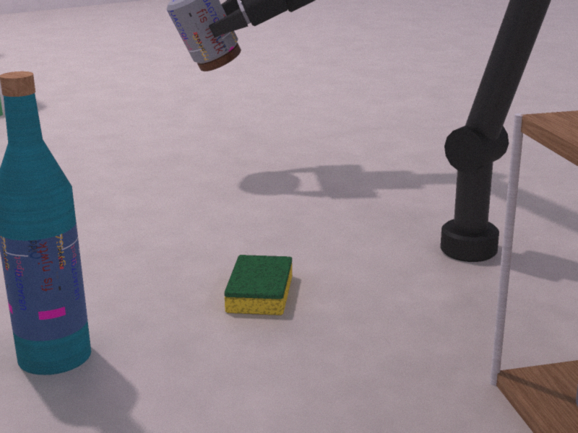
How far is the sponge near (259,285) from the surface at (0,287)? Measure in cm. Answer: 32.8 cm
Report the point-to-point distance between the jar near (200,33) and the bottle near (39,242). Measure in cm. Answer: 58.1 cm
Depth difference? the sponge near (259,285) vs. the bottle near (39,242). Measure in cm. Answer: 17.4 cm
